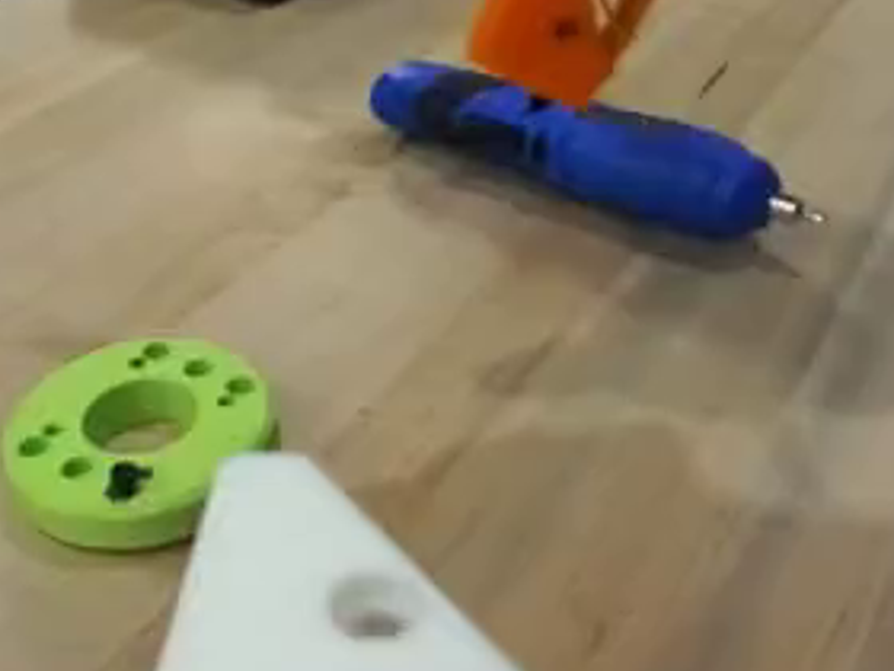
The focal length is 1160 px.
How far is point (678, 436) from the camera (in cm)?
42.2
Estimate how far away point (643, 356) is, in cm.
45.8
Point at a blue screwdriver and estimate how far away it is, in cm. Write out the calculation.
Pixel: (569, 142)
Endpoints: (367, 100), (795, 206)
Size in the image = sqrt((795 - 367)^2 + (206 - 100)^2) = 441 px
Actual size: about 21.5 cm
Depth = focal length * actual size / size in the image = 1160 * 21.5 / 441 = 56.6 cm
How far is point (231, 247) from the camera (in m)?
0.508
